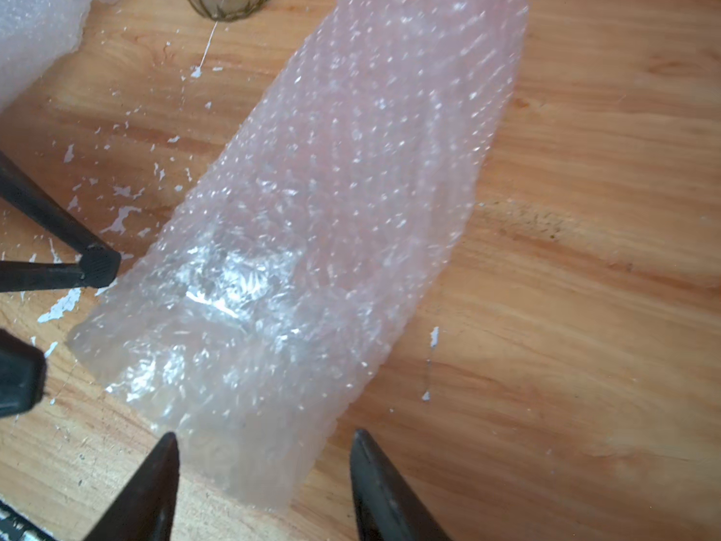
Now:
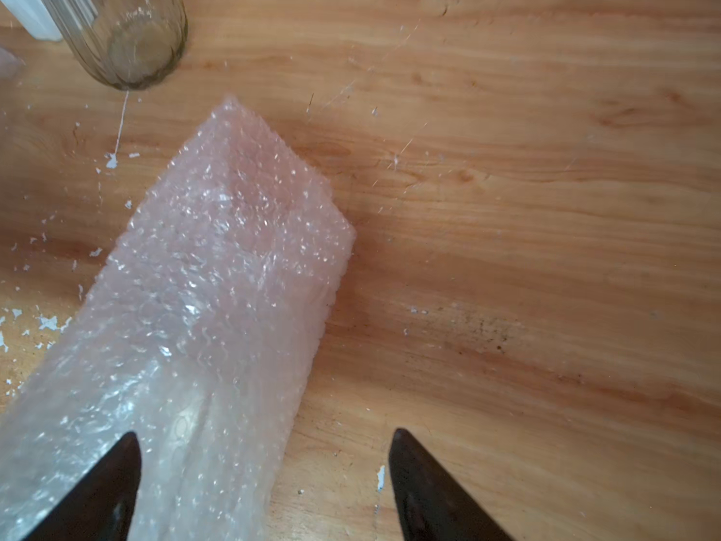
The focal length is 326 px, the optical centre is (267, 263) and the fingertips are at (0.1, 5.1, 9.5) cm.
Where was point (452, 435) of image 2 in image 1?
[506, 306]
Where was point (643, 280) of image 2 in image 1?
[690, 192]
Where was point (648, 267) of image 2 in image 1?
[695, 182]
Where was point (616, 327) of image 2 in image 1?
[665, 227]
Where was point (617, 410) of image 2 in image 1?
[668, 295]
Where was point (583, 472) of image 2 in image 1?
[635, 344]
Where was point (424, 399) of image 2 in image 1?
[479, 274]
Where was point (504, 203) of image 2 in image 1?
[558, 125]
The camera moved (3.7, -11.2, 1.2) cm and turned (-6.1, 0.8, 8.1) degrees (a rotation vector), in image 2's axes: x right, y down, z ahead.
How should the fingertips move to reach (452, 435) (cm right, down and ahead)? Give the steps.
Same point in image 1: (506, 306)
Lens distortion: small
With the camera's turn undone = (506, 306) rotated by (6.1, -0.8, -8.1) degrees = (500, 238)
Disparity in y = 238 - 435 = -197 px
Pixels from centre = 238 - 263 = -25 px
Depth = (focal length × move down - pixels from centre × move ahead) / disparity = (326 × (-11.2) - (-25) × 1.2) / (-197) = (-3651.2 - (-30)) / (-197) = -3621.2 / (-197) = 18.4 cm
Right of the camera ≈ 10.5 cm
Down from the camera ≈ 9.1 cm
Offset = (right, down, depth) - fingertips = (10.5, 9.1, 18.4) - (0.1, 5.1, 9.5) = (10.4, 4.0, 8.9) cm
Between the fingers? no
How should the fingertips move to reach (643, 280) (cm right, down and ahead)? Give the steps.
Same point in image 1: (690, 192)
Lens distortion: small
With the camera's turn undone = (690, 192) rotated by (6.1, -0.8, -8.1) degrees = (677, 96)
Disparity in y = 96 - 280 = -184 px
Pixels from centre = 96 - 263 = -167 px
Depth = (focal length × move down - pixels from centre × move ahead) / disparity = (326 × (-11.2) - (-167) × 1.2) / (-184) = (-3651.2 - (-200.4)) / (-184) = -3450.8 / (-184) = 18.8 cm
Right of the camera = (x - centre x) × depth / focal length = (643 - 267) × 18.8 / 326 = 21.7 cm
Down from the camera = (y - centre y) × depth / focal length = (280 - 263) × 18.8 / 326 = 1.0 cm
Offset = (right, down, depth) - fingertips = (21.7, 1.0, 18.8) - (0.1, 5.1, 9.5) = (21.6, -4.1, 9.3) cm
Between the fingers? no
